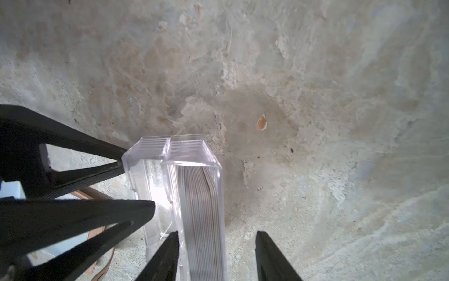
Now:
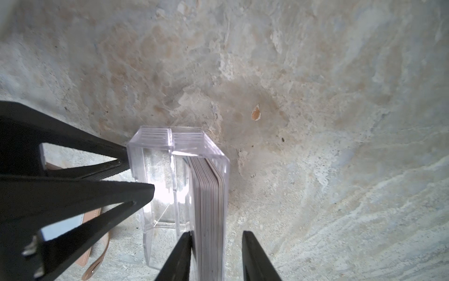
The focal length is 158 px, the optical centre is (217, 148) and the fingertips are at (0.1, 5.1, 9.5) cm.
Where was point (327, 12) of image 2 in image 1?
[339, 12]
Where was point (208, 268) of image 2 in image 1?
out of view
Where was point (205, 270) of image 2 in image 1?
out of view
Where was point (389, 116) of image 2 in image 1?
[417, 124]
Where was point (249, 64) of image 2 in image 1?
[254, 71]
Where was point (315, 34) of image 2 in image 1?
[325, 36]
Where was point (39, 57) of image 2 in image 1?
[52, 72]
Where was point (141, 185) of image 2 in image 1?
[139, 202]
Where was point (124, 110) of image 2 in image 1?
[129, 121]
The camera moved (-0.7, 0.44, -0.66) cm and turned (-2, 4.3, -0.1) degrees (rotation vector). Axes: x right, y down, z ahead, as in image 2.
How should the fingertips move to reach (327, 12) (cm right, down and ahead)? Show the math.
Match in image 1: (339, 12)
Lens distortion: small
Corrected for the turn = (339, 12) rotated by (2, -4.3, 0.1) degrees = (325, 10)
Parallax in x = 325 - 327 = -2 px, too small to triangulate
Depth ≈ 11.5 cm
Right of the camera ≈ 8.0 cm
Down from the camera ≈ -9.3 cm
Offset = (right, down, depth) - fingertips = (8.0, -9.3, 11.5) - (0.1, 5.1, 9.5) = (7.9, -14.4, 2.0) cm
Would the fingertips close on that exact spot? no
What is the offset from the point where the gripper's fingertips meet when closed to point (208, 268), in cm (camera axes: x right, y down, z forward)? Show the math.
Match in image 1: out of view, so can't triangulate
Depth ≈ 8.9 cm
Right of the camera ≈ -0.5 cm
Down from the camera ≈ 6.3 cm
Offset = (right, down, depth) - fingertips = (-0.5, 6.3, 8.9) - (0.1, 5.1, 9.5) = (-0.6, 1.2, -0.6) cm
Would the fingertips close on that exact spot? yes
